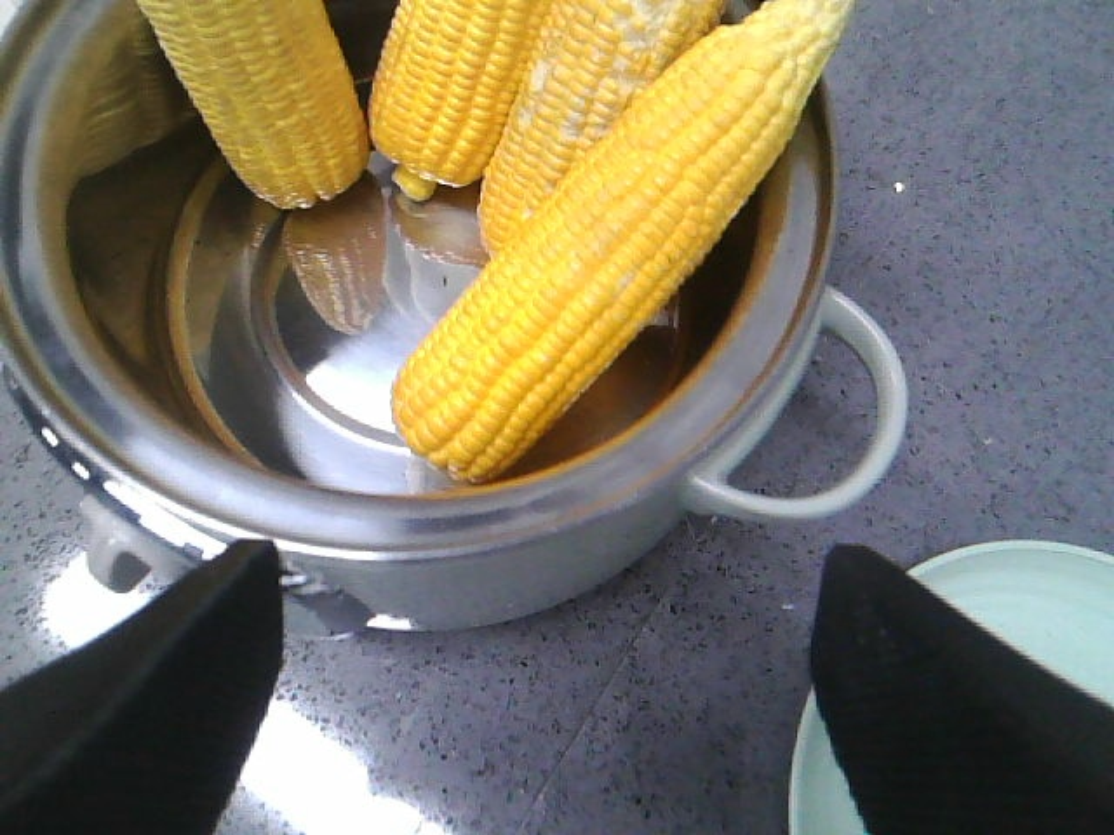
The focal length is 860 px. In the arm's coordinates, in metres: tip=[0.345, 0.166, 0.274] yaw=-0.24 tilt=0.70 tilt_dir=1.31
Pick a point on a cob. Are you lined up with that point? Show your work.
Cob: pixel (449, 68)
Going straight down, the gripper lands at: (535, 656)
Error right in the image ≈ -0.032 m
Error up in the image ≈ 0.176 m
Image right, in the arm's axes = (cos(yaw), sin(yaw)) = (cos(-0.24), sin(-0.24)) = (0.971, -0.238)
Image up, in the arm's axes = (-sin(yaw), cos(yaw)) = (0.238, 0.971)
Move = error right × image right + error up × image up = -0.032 × (0.971, -0.238) + 0.176 × (0.238, 0.971) = (0.011, 0.179) m
Target = tip + move = (0.345, 0.166) + (0.011, 0.179) = (0.356, 0.345) m
Distance to move = √(0.011² + 0.179²) = 0.179 m
Lined up (within 0.02 m)? 0.179 ≥ 0.02, so no
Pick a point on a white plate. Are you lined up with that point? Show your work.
White plate: pixel (1041, 595)
Going straight down, the gripper lands at: (535, 656)
Error right in the image ≈ 0.190 m
Error up in the image ≈ 0.025 m
Image right, in the arm's axes = (cos(yaw), sin(yaw)) = (cos(-0.24), sin(-0.24)) = (0.971, -0.238)
Image up, in the arm's axes = (-sin(yaw), cos(yaw)) = (0.238, 0.971)
Move = error right × image right + error up × image up = 0.190 × (0.971, -0.238) + 0.025 × (0.238, 0.971) = (0.190, -0.021) m
Target = tip + move = (0.345, 0.166) + (0.190, -0.021) = (0.535, 0.145) m
Distance to move = √(0.190² + (-0.021)²) = 0.191 m
Lined up (within 0.02 m)? 0.191 ≥ 0.02, so no
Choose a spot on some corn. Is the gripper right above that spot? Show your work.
Corn: pixel (261, 68)
Going straight down, the gripper lands at: (535, 656)
Error right in the image ≈ -0.086 m
Error up in the image ≈ 0.162 m
Image right, in the arm's axes = (cos(yaw), sin(yaw)) = (cos(-0.24), sin(-0.24)) = (0.971, -0.238)
Image up, in the arm's axes = (-sin(yaw), cos(yaw)) = (0.238, 0.971)
Move = error right × image right + error up × image up = -0.086 × (0.971, -0.238) + 0.162 × (0.238, 0.971) = (-0.045, 0.178) m
Target = tip + move = (0.345, 0.166) + (-0.045, 0.178) = (0.300, 0.344) m
Distance to move = √((-0.045)² + 0.178²) = 0.184 m
Lined up (within 0.02 m)? 0.184 ≥ 0.02, so no
